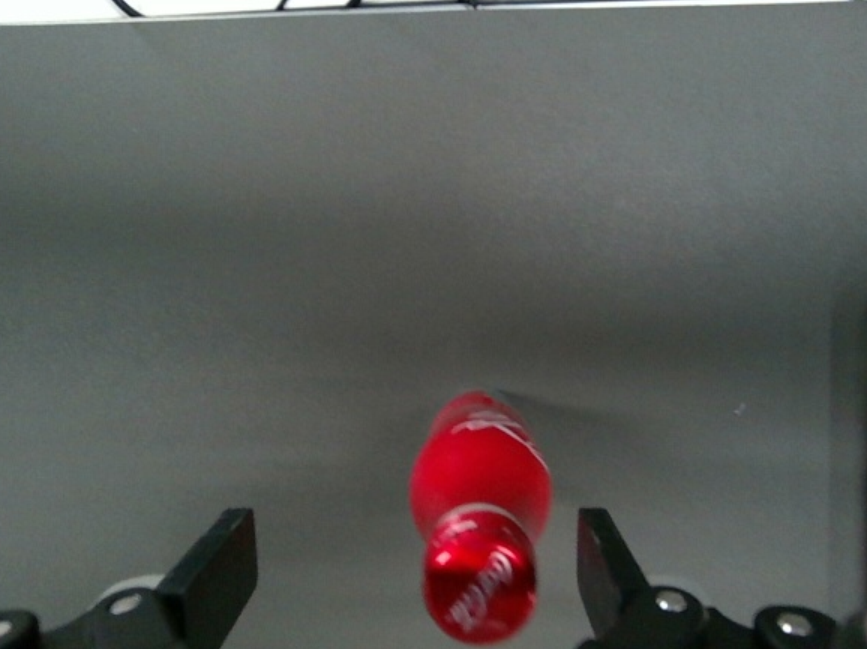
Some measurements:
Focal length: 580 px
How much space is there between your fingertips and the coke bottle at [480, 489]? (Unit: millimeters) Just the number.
21
